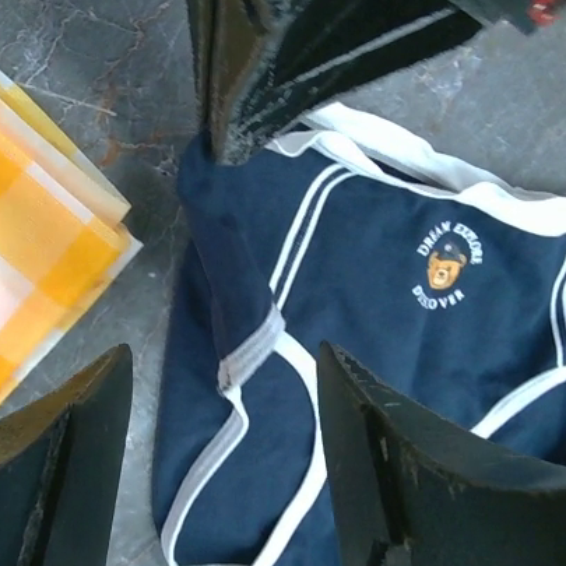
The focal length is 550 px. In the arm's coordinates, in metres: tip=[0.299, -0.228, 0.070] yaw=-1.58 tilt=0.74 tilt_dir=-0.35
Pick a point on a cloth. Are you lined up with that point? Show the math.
Cloth: at (499, 302)
Going straight down, the gripper lands at: (180, 312)
Error right in the image ≈ 0.149 m
Error up in the image ≈ -0.007 m
Image right, in the arm's axes = (cos(yaw), sin(yaw)) = (cos(-1.58), sin(-1.58)) = (-0.009, -1.000)
Image up, in the arm's axes = (-sin(yaw), cos(yaw)) = (1.000, -0.009)
Move = error right × image right + error up × image up = 0.149 × (-0.009, -1.000) + (-0.007) × (1.000, -0.009) = (-0.008, -0.149) m
Target = tip + move = (0.299, -0.228) + (-0.008, -0.149) = (0.291, -0.377) m
Distance to move = √((-0.008)² + (-0.149)²) = 0.149 m
Lined up (within 0.02 m)? 0.149 ≥ 0.02, so no
